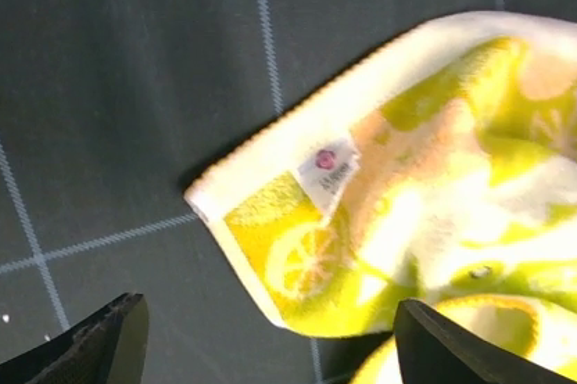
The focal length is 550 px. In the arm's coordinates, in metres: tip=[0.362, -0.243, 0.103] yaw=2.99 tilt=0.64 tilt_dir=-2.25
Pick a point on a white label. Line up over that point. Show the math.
White label: pixel (323, 175)
Spot straight below the gripper: (198, 223)
Error right in the image ≈ 0.053 m
Error up in the image ≈ 0.018 m
Image right, in the arm's axes = (cos(yaw), sin(yaw)) = (cos(2.99), sin(2.99)) = (-0.989, 0.151)
Image up, in the arm's axes = (-sin(yaw), cos(yaw)) = (-0.151, -0.989)
Move = error right × image right + error up × image up = 0.053 × (-0.989, 0.151) + 0.018 × (-0.151, -0.989) = (-0.055, -0.010) m
Target = tip + move = (0.362, -0.243) + (-0.055, -0.010) = (0.307, -0.253) m
Length of the move = √((-0.055)² + (-0.010)²) = 0.056 m
Lined up before moving (within 0.02 m)? 0.056 ≥ 0.02, so no
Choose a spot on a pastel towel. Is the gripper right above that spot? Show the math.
Pastel towel: pixel (427, 179)
Spot straight below the gripper: (198, 223)
Error right in the image ≈ 0.087 m
Error up in the image ≈ 0.019 m
Image right, in the arm's axes = (cos(yaw), sin(yaw)) = (cos(2.99), sin(2.99)) = (-0.989, 0.151)
Image up, in the arm's axes = (-sin(yaw), cos(yaw)) = (-0.151, -0.989)
Move = error right × image right + error up × image up = 0.087 × (-0.989, 0.151) + 0.019 × (-0.151, -0.989) = (-0.089, -0.006) m
Target = tip + move = (0.362, -0.243) + (-0.089, -0.006) = (0.273, -0.249) m
Length of the move = √((-0.089)² + (-0.006)²) = 0.089 m
Lined up (within 0.02 m)? 0.089 ≥ 0.02, so no
